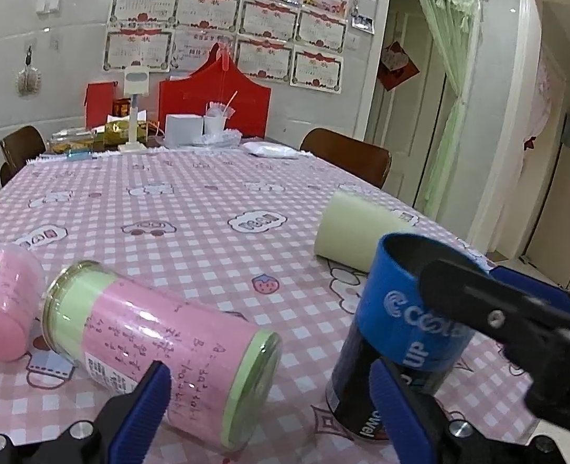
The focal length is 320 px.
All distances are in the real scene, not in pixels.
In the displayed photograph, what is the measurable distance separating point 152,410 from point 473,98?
2.52m

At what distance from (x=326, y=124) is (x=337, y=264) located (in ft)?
4.46

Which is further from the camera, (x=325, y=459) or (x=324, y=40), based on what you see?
(x=324, y=40)

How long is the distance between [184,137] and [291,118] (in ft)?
2.33

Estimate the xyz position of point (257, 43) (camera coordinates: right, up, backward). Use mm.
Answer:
(-107, 837, -1250)

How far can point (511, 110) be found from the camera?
1.67m

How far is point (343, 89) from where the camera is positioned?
5.026ft

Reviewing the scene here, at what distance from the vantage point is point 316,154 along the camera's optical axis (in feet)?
3.85

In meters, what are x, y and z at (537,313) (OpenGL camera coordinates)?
(0.074, -0.020, -0.071)

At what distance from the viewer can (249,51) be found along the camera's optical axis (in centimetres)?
125.6

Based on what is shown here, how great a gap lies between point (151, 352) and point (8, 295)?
0.12m

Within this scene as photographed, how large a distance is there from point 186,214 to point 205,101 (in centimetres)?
80.4

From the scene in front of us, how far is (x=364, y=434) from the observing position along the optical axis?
0.16 meters

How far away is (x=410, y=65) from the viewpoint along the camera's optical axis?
2089 mm

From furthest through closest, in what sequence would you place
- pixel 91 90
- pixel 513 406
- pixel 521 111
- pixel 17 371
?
pixel 521 111 > pixel 91 90 > pixel 513 406 > pixel 17 371

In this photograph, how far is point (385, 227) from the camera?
329mm

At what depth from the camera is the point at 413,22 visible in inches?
76.78

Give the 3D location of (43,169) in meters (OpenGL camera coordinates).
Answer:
(-0.523, 0.159, -0.560)

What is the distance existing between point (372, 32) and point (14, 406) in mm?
1882

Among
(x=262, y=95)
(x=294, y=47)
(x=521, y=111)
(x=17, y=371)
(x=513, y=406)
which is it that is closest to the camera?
(x=17, y=371)

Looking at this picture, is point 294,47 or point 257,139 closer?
point 257,139

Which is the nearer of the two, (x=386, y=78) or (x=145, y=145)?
(x=145, y=145)

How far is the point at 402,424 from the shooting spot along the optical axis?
0.245ft
